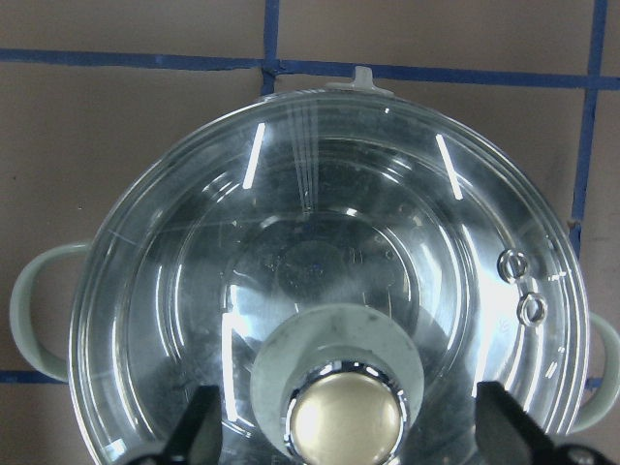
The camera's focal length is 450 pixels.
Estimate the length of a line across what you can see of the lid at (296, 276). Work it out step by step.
Real size ≈ 22.6 cm
Opposite edges: (82, 276), (579, 276)
Size in pixels = 579 − 82 = 497 px
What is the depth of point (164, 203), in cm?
20.5
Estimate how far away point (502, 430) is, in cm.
12.5
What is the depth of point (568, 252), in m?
0.206
